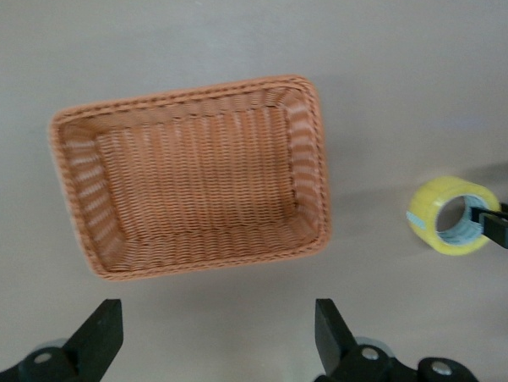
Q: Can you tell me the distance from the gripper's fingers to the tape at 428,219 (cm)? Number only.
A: 41.6
